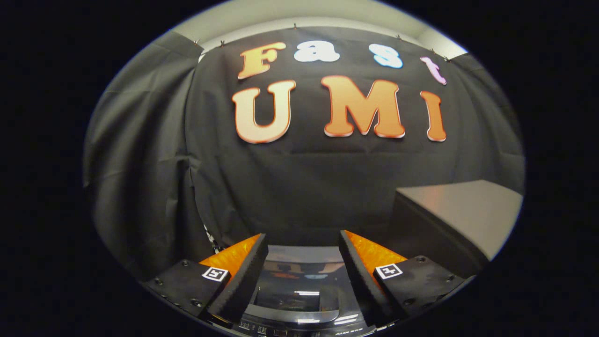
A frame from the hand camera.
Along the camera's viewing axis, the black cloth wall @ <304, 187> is 65.4 centimeters out.
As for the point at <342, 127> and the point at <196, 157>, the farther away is the point at <196, 157>.
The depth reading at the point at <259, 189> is 69.8 centimeters.
